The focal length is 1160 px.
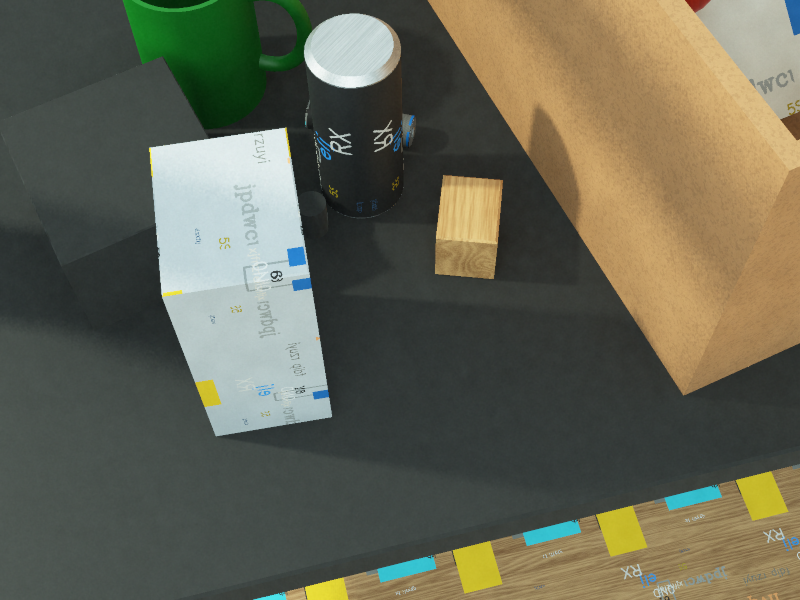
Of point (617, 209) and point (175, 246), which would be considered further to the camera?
point (617, 209)

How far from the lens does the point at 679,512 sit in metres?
1.312

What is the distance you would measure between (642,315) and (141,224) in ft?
0.961

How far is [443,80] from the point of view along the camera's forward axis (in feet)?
2.587

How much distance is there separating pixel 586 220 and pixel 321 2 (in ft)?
0.868

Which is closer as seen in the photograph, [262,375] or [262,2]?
[262,375]

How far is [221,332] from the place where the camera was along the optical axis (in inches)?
22.00

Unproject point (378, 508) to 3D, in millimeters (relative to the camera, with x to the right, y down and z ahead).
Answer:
(-12, 115, 639)

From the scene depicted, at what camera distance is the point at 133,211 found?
64.6cm

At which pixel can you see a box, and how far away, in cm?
(239,279), 52.4 cm

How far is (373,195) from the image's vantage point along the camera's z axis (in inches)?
27.93

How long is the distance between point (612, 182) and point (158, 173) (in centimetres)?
25.3

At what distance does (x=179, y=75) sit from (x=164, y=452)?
0.237m

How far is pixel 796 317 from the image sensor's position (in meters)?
0.643

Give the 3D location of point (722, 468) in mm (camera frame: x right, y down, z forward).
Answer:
(181, 94, 649)

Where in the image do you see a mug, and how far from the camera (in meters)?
(214, 51), 0.711 meters

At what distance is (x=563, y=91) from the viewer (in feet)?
2.177

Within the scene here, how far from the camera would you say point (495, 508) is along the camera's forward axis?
2.092 ft
